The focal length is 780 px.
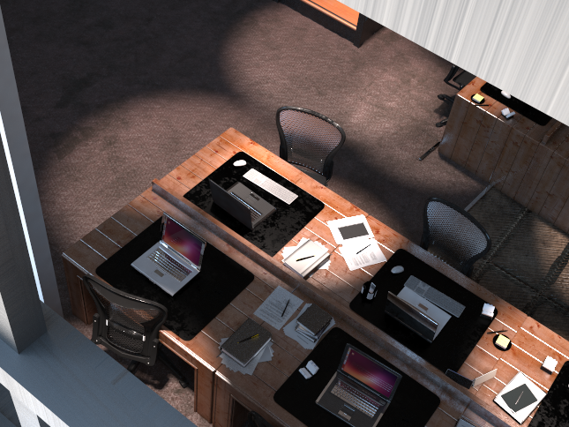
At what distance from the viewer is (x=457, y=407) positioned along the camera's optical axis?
16.1 ft

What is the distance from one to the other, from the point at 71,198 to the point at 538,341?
3917 mm

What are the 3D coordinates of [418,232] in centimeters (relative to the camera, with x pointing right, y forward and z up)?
(117, 679, -17)

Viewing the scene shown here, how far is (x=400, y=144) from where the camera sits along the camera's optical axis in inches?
295

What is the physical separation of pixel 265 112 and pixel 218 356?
3214 millimetres

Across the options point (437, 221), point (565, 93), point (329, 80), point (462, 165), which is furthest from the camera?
point (329, 80)

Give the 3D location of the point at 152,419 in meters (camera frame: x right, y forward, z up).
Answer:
(-0.17, 1.03, -0.26)

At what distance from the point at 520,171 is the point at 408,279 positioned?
207cm

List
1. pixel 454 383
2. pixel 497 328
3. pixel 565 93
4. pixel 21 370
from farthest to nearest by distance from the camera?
pixel 497 328
pixel 454 383
pixel 21 370
pixel 565 93

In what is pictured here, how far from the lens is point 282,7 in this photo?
28.8 feet

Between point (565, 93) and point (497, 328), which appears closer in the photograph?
point (565, 93)

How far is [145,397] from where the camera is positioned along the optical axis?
1.05 metres

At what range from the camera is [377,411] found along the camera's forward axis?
483 centimetres

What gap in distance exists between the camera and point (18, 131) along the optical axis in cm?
225

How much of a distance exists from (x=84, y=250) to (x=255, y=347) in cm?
138

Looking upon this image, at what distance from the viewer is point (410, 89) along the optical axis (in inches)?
317

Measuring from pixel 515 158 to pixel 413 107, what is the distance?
1.39 meters

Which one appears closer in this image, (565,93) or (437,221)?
(565,93)

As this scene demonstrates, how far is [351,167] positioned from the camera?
7237 mm

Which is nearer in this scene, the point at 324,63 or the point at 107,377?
the point at 107,377

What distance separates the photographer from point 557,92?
0.93 feet

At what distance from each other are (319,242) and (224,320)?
949 mm

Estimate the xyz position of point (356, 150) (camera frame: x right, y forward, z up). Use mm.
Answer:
(688, 7382, 599)
